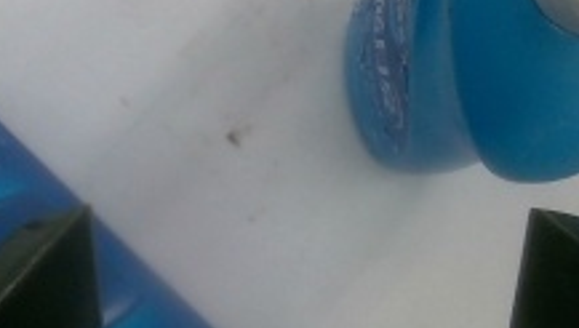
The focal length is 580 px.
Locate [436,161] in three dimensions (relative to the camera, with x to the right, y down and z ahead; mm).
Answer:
(54, 0, 222)

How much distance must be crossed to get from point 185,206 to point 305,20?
112mm

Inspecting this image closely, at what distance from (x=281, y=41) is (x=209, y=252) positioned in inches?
4.45

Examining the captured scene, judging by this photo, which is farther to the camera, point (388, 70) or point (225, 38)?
point (225, 38)

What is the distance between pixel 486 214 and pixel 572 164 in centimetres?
15.7

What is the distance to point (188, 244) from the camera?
0.972 feet

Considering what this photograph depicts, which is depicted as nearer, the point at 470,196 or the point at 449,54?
the point at 449,54

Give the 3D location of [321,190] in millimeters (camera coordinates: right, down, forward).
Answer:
(16, 14, 301)

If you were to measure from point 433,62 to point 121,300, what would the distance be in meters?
0.15

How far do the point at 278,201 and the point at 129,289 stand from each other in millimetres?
90

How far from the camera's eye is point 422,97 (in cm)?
19.0

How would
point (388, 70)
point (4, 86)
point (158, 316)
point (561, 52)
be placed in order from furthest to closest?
point (4, 86)
point (158, 316)
point (388, 70)
point (561, 52)

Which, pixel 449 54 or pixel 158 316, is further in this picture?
pixel 158 316

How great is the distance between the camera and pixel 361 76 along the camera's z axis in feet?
0.84

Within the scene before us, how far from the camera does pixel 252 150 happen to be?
0.30m

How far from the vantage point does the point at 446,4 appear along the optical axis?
0.491 feet

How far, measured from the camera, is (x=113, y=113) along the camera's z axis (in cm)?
29.2

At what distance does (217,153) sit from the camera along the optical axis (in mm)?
296

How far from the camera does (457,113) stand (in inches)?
6.39

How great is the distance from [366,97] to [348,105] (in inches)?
1.65

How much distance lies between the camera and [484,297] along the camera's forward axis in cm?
30.8

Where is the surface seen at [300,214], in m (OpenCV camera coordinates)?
(0.005, 0.027, 0.300)

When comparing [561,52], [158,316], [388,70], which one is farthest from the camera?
[158,316]
